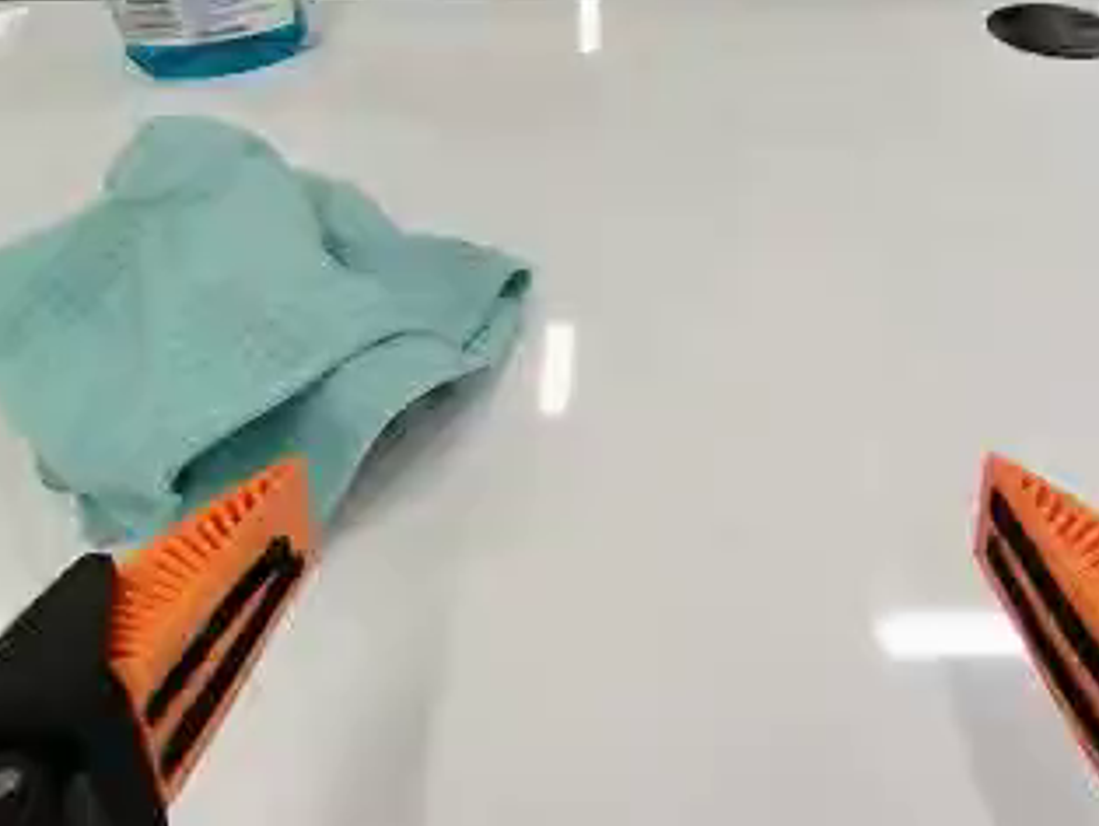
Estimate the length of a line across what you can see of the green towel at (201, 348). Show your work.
Actual size ≈ 15.8 cm
Endpoints: (43, 472), (377, 211)
Size in the image = √((377 − 43)² + (472 − 211)²) = 424 px
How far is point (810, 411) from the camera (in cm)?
31.3
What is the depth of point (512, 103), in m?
0.494
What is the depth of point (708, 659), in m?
0.238
